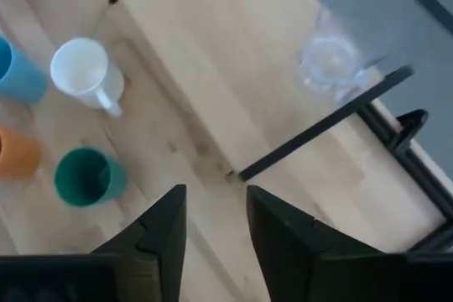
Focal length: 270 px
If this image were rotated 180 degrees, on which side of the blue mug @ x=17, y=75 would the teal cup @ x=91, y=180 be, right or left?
Left

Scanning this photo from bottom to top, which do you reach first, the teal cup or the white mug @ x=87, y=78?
The teal cup

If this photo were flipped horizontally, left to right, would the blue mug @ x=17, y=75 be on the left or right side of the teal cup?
Right

